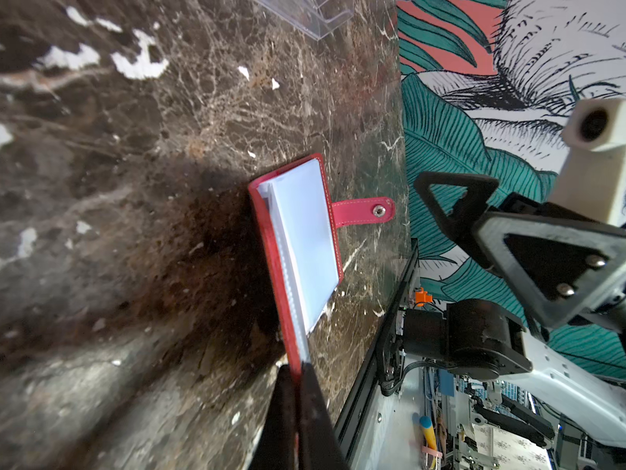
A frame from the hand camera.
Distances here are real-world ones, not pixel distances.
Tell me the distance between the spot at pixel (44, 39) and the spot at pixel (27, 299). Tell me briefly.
Estimated: 6.6 centimeters.

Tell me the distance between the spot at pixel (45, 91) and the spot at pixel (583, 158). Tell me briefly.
Estimated: 29.6 centimeters.

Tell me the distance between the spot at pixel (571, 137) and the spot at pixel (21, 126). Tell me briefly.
Estimated: 30.6 centimeters.

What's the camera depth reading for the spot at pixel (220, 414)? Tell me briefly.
Looks like 11.9 centimeters.

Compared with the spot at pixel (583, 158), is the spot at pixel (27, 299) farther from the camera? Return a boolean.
False

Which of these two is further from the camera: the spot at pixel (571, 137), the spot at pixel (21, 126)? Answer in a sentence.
The spot at pixel (571, 137), it's more distant.

